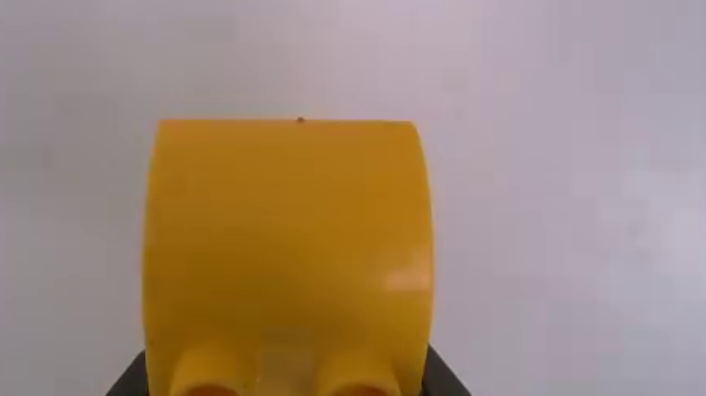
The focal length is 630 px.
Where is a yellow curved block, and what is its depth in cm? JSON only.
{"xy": [288, 235], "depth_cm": 6.9}
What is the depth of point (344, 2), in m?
0.143
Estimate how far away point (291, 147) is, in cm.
7.5
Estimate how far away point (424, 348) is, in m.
0.071
